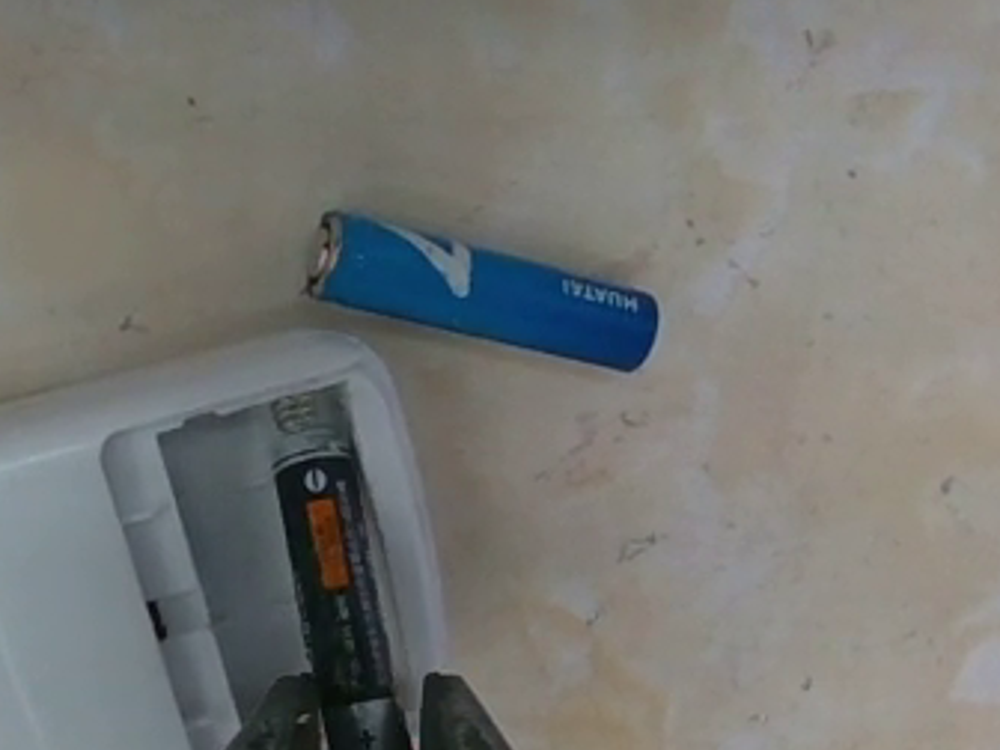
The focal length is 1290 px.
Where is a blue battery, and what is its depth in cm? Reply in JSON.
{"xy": [394, 272], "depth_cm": 14.6}
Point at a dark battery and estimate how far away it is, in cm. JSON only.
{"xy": [316, 474], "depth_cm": 14.5}
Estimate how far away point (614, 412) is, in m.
0.171
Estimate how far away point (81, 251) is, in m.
0.146
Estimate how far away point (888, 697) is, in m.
0.204
